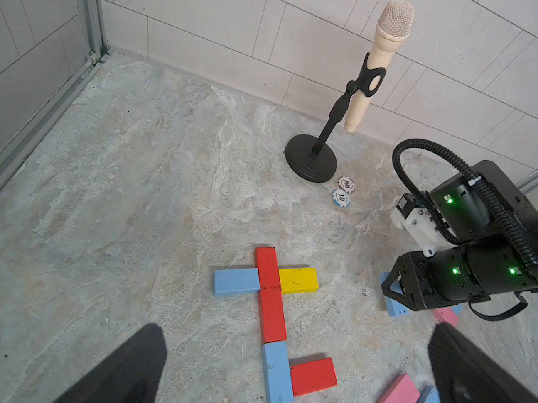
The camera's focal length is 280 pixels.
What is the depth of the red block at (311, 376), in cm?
35.8
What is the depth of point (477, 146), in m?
0.779
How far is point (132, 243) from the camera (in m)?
0.366
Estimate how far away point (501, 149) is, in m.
0.784
